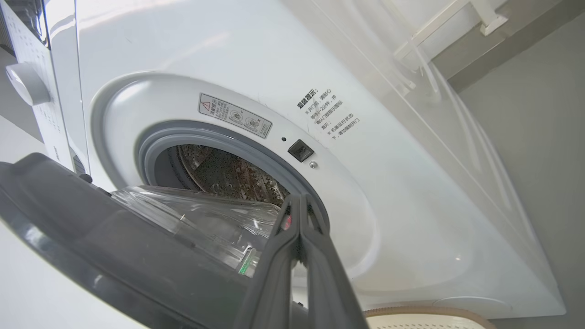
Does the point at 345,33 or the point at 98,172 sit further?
the point at 98,172

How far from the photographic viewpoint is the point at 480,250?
0.24 meters

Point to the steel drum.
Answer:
(228, 175)

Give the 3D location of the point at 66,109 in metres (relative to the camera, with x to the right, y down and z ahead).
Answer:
(-0.289, -0.069, 0.276)

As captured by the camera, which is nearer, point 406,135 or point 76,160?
point 406,135

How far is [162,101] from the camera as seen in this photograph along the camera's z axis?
24.0 centimetres

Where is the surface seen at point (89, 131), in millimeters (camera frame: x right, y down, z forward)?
(-272, -43, 294)

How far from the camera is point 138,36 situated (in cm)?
18.0

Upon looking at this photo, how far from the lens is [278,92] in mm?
181

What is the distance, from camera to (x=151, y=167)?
334 millimetres

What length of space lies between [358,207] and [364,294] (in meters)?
0.23

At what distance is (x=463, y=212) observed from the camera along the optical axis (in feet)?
0.69

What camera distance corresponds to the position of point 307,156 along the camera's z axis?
0.797 ft

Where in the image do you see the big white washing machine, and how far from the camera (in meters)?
(411,206), 0.226 meters

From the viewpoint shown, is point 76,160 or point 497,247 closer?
point 497,247

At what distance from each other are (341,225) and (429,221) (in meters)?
0.11

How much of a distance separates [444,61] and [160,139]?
3.057 ft

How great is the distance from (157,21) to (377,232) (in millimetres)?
307

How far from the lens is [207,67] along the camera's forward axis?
0.598 feet
